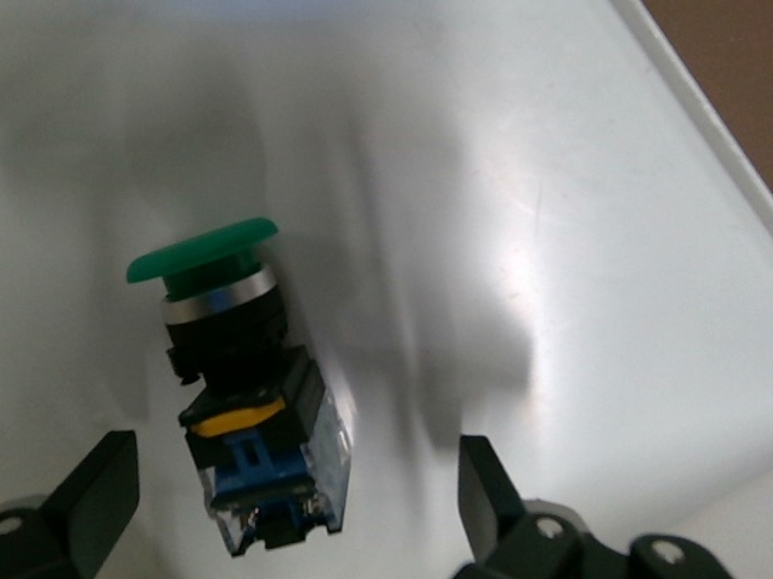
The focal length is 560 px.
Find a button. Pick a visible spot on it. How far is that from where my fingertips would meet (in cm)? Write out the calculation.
Where the fingertips would meet: at (304, 449), depth: about 16.4 cm
Button: at (235, 374), depth: about 13.7 cm
Ahead = object depth - fingertip depth = 13.7 - 16.4 = -2.7 cm
Right of the fingertips: about -1.5 cm
Down from the fingertips: about -2.8 cm
Distance = sqrt(ahead^2 + right^2 + down^2) = sqrt((-2.7)^2 + (-1.5)^2 + (-2.8)^2) = 4.2 cm
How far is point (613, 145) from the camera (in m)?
0.149
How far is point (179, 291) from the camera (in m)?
0.138
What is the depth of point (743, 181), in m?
0.149
